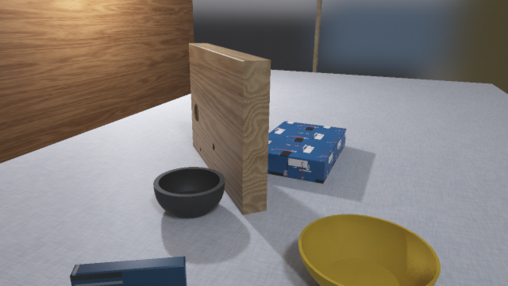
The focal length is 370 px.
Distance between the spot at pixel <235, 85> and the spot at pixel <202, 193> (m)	0.10
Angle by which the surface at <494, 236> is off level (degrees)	0
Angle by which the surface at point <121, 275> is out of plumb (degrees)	2
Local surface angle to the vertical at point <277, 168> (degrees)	0
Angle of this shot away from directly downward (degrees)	71
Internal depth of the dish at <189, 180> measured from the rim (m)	0.02
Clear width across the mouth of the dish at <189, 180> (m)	0.06
